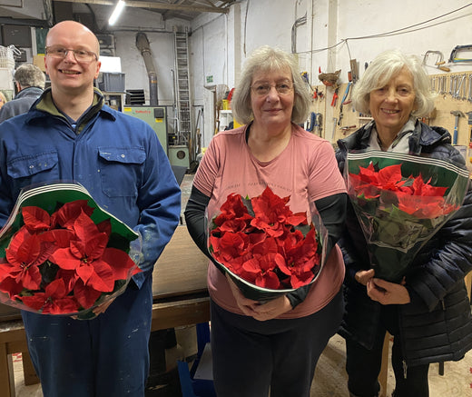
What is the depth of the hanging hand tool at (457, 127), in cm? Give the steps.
Edges: (455, 109), (458, 145)
Real span across the view: about 30.8 cm
Apparent span = sqrt((458 - 455)^2 + (145 - 109)^2) = 36 px
Focal length: about 370 px
Depth = focal length * real span / apparent span = 370 * 30.8 / 36 = 316.6 cm
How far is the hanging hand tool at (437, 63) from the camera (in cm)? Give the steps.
Edges: (422, 60), (451, 70)
Real span across the view: about 27.6 cm
Apparent span = sqrt((451 - 422)^2 + (70 - 60)^2) = 31 px
Depth = focal length * real span / apparent span = 370 * 27.6 / 31 = 329.4 cm
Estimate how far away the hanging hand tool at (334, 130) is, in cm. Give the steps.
Edges: (335, 117), (333, 143)
Real span across the view: about 33.0 cm
Apparent span = sqrt((335 - 333)^2 + (143 - 117)^2) = 26 px
Depth = focal length * real span / apparent span = 370 * 33.0 / 26 = 469.6 cm
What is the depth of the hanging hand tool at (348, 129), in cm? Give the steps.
Edges: (341, 132), (355, 125)
Real span across the view: about 20.1 cm
Apparent span = sqrt((355 - 341)^2 + (132 - 125)^2) = 16 px
Depth = focal length * real span / apparent span = 370 * 20.1 / 16 = 464.8 cm
